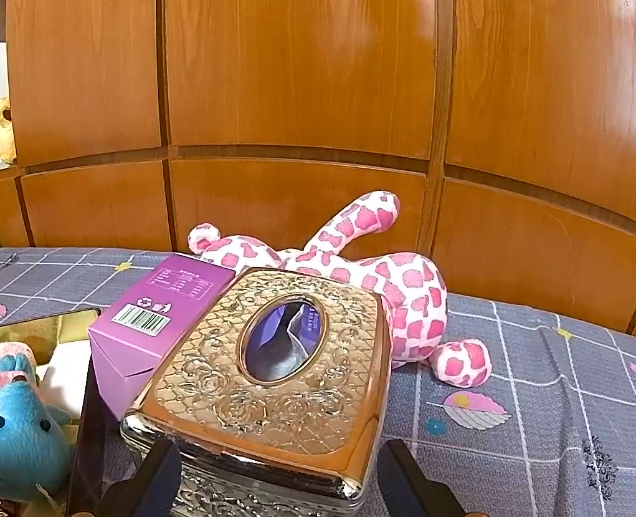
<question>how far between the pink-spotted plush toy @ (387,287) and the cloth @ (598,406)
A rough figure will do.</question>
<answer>Going straight from the pink-spotted plush toy @ (387,287) to the cloth @ (598,406) covers 283 millimetres.</answer>
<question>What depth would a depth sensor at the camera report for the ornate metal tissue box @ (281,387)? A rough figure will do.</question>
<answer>Measured from the camera, the ornate metal tissue box @ (281,387) is 168 millimetres away.</answer>
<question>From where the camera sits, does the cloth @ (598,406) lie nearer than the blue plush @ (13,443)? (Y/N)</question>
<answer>N.</answer>
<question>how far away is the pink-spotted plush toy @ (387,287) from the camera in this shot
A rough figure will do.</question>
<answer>Seen from the camera, the pink-spotted plush toy @ (387,287) lies at a depth of 277 millimetres.</answer>
